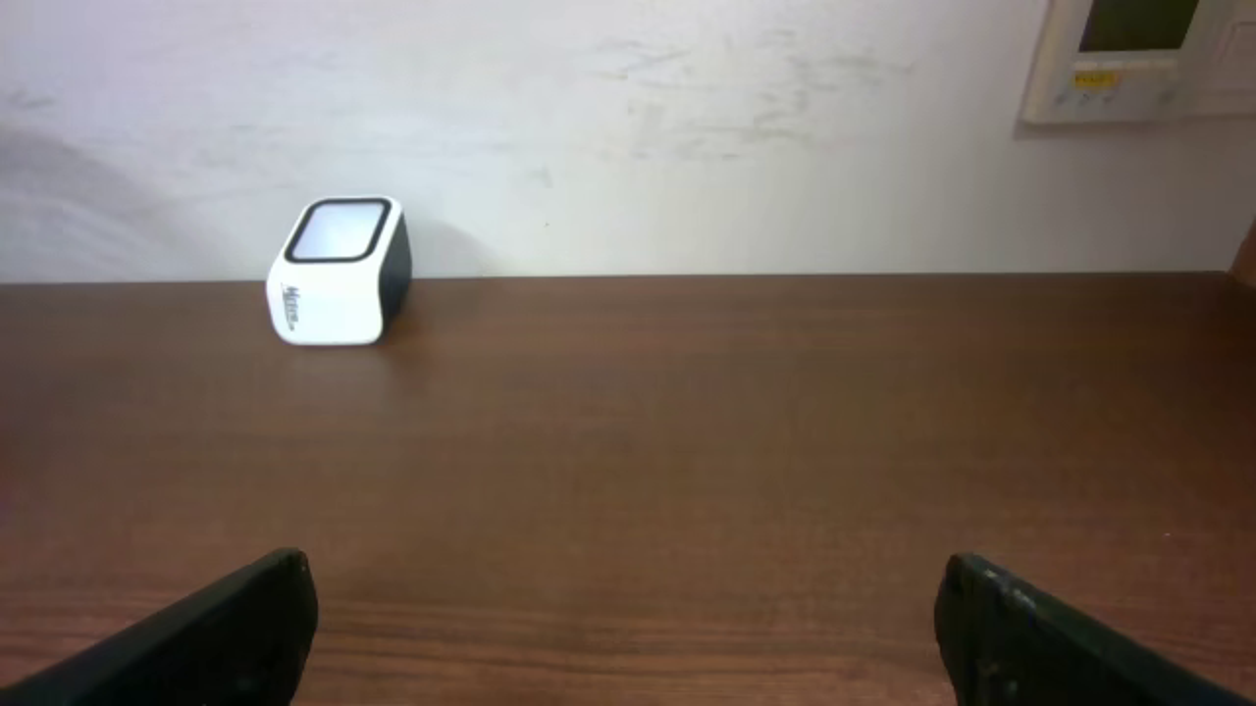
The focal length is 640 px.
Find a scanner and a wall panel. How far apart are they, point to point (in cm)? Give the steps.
Scanner: at (338, 273), depth: about 49.6 cm
Wall panel: at (1145, 55), depth: about 51.8 cm
Gap across the image: about 67.6 cm
Depth gap = 51.8 - 49.6 = 2.2 cm
Total distance = sqrt(gap across the image^2 + depth gap^2) = sqrt(67.6^2 + 2.2^2) = 67.6 cm
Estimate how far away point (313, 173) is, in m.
0.59
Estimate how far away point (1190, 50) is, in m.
0.52
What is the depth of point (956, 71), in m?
0.54
